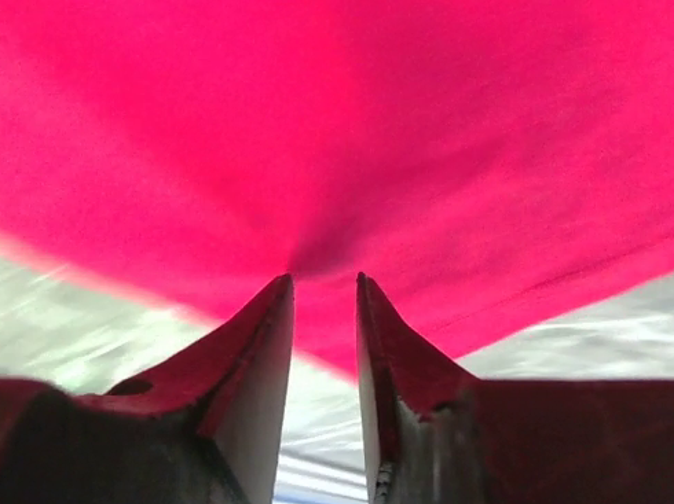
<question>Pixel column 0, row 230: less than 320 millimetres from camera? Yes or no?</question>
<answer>yes</answer>
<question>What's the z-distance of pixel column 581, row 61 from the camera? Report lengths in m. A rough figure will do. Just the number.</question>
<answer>0.11</answer>
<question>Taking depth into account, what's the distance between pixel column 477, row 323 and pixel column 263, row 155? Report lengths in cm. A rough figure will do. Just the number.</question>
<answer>10</answer>
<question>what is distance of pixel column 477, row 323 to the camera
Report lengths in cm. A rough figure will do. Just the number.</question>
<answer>19</answer>
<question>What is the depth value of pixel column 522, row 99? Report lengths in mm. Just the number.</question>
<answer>120</answer>
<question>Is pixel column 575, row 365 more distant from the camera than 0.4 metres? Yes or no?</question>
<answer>no</answer>
